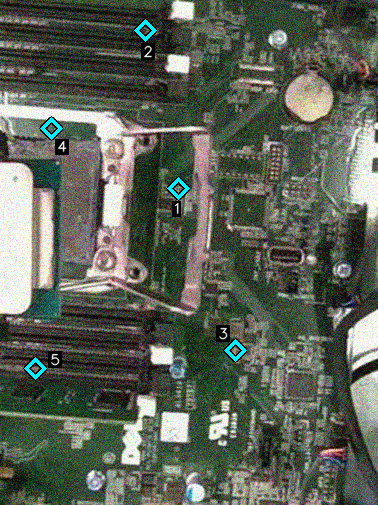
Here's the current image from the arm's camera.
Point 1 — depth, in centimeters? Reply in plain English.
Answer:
I'd say 22.9 cm.
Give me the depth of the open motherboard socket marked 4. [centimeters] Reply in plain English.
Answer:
Close to 22.5 cm.
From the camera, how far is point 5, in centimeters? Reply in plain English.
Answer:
Somewhere near 23.8 cm.
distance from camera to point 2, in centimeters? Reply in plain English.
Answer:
I'd estimate 21.6 cm.
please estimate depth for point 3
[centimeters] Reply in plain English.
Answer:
Looks like 23.9 cm.
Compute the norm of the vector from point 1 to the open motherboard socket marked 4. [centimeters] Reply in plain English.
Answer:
5.9 cm
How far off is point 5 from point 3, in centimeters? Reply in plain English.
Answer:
roughly 8.6 cm
